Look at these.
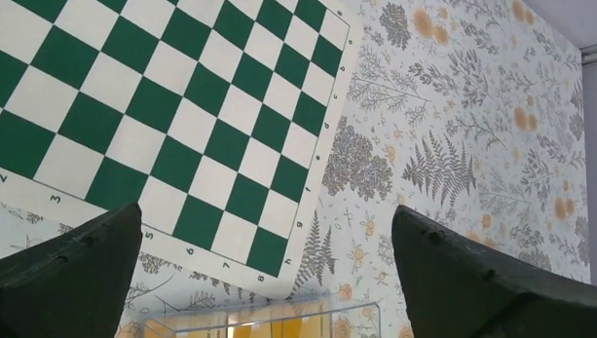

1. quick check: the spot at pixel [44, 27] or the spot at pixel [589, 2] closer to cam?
The spot at pixel [44, 27].
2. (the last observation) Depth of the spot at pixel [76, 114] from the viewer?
300 millimeters.
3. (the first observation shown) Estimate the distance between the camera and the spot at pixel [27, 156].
278 millimeters.
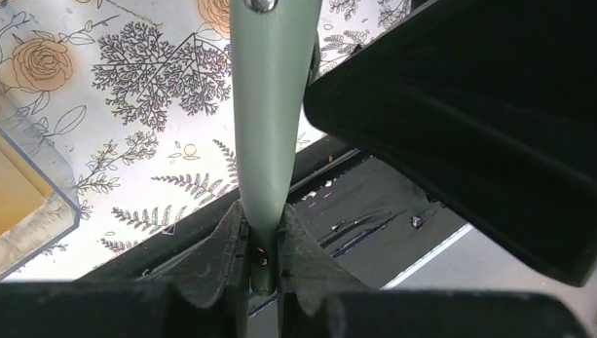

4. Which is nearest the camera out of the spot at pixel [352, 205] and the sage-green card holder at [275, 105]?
The sage-green card holder at [275, 105].
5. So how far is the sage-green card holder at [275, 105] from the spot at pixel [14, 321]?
73 millimeters.
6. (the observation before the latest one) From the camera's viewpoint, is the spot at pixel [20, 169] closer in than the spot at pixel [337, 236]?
Yes.
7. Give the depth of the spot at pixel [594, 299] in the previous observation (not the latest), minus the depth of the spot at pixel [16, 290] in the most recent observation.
39 millimeters.
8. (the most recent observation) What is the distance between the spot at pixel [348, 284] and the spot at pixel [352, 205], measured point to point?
248 millimeters.
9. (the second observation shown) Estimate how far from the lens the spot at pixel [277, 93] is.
95 millimeters.
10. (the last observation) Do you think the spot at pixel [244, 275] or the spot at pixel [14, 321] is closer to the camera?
The spot at pixel [14, 321].
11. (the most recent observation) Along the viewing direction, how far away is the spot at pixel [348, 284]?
80 millimeters.
